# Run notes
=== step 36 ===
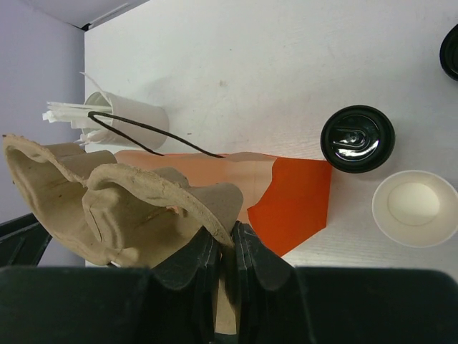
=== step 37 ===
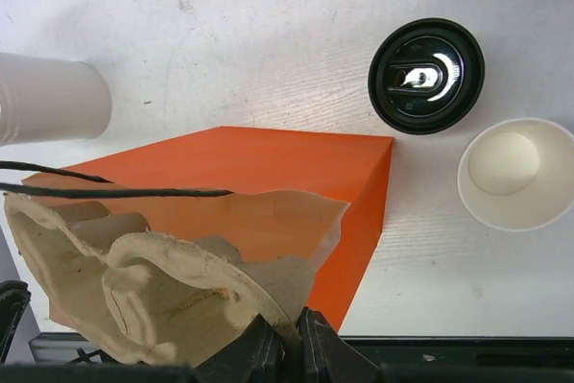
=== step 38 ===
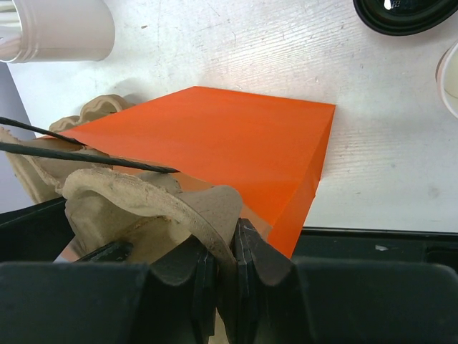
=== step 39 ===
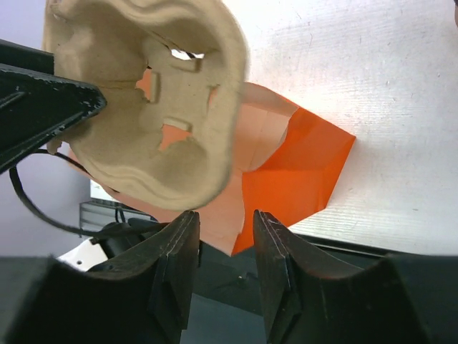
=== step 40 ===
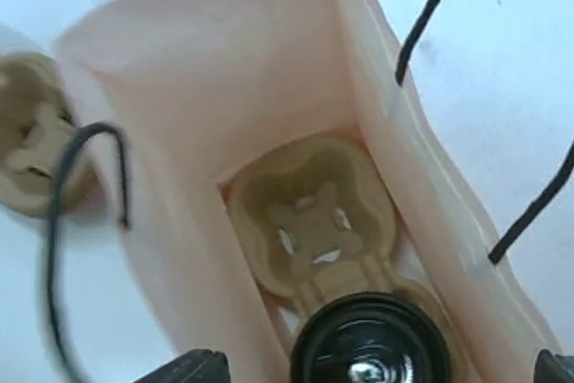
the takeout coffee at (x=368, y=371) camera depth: 14.0 inches
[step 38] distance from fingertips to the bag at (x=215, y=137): 4.8 inches
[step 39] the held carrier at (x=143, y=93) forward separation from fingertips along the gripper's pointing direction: 2.6 inches
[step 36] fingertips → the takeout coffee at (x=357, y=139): 10.5 inches
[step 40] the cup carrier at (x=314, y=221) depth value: 19.6 inches
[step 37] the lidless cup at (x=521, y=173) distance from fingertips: 12.4 inches
